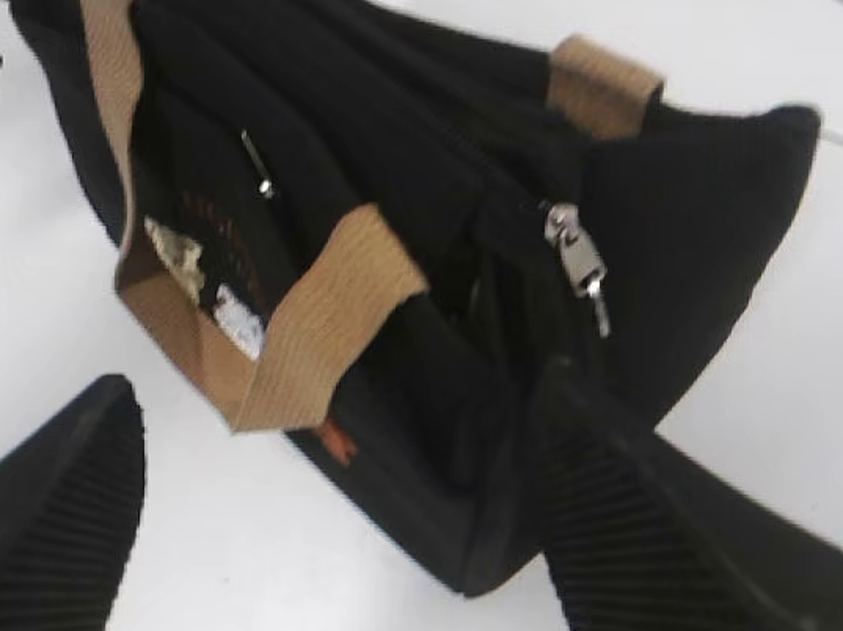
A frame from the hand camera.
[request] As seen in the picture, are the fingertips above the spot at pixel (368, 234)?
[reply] No
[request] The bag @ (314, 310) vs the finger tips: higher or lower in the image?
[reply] Higher
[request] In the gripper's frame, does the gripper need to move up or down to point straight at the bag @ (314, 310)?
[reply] Down
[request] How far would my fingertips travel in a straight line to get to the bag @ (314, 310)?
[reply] About 0.098 m
